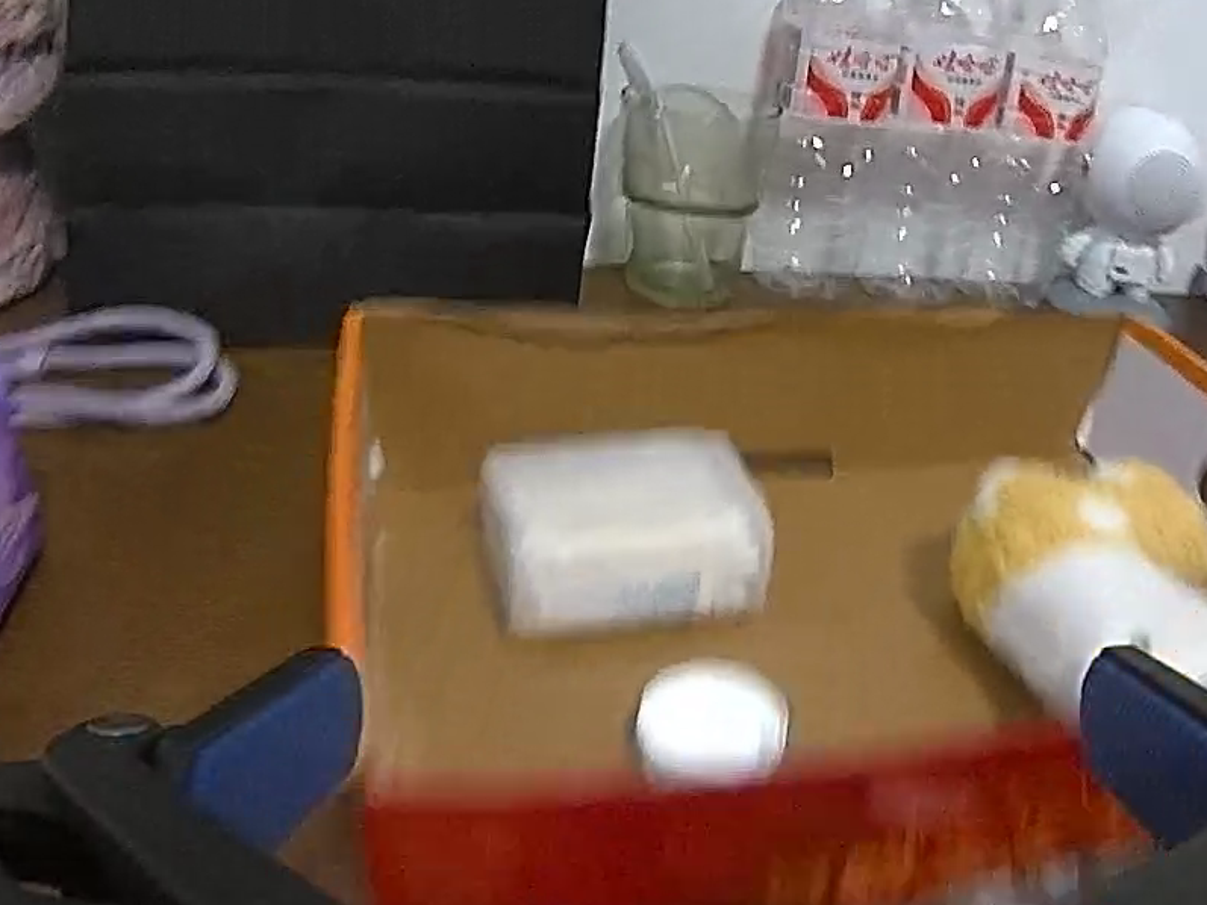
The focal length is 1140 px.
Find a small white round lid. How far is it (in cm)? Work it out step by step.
Pixel: (711, 721)
Edges: (632, 722), (788, 722)
Apparent size = 788 - 632 = 156 px
Physical size ≈ 4.4 cm
Distance = focal length * physical size / apparent size = 1140 * 4.4 / 156 = 32.2 cm
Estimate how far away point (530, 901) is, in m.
0.222
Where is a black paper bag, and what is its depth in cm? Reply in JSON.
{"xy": [344, 2], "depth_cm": 46.3}
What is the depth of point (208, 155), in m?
0.472
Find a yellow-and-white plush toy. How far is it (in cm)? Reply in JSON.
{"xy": [1109, 577], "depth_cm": 32.6}
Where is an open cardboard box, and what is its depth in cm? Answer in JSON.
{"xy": [730, 350], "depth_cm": 43.4}
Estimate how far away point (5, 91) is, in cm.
44.9
